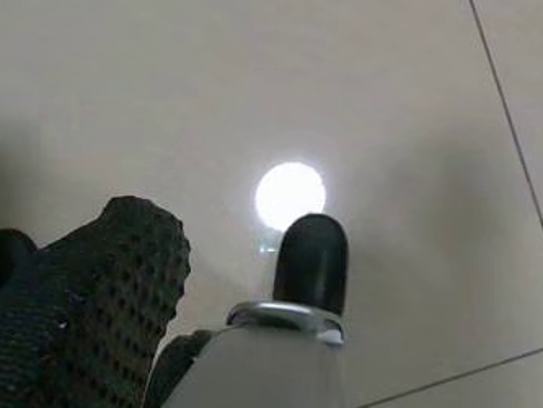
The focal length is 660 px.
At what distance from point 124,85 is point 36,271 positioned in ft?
1.86

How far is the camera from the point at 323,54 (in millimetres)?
603

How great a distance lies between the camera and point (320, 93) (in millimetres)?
604

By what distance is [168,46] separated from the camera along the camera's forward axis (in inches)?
24.39

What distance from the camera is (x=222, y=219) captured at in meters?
0.62

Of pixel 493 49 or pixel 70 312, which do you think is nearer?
pixel 70 312

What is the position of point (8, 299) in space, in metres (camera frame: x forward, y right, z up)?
(0.075, -0.028, -0.010)

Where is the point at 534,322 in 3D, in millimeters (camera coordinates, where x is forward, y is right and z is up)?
(582, 237, -107)

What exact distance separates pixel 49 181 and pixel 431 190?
0.35 meters

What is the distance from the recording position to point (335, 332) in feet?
1.66

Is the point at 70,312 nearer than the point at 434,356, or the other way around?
the point at 70,312

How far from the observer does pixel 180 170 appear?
62.3 centimetres

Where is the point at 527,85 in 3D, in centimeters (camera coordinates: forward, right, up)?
(57.7, 23.3, 10.8)

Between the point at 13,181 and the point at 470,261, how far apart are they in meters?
0.42

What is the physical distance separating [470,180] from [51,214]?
0.38 metres

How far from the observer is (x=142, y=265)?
0.289 feet

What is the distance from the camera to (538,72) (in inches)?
22.63

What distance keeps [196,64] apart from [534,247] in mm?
352

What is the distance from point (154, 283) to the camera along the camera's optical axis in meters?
0.09

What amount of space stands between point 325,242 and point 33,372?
0.54m

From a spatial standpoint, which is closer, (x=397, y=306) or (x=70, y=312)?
(x=70, y=312)
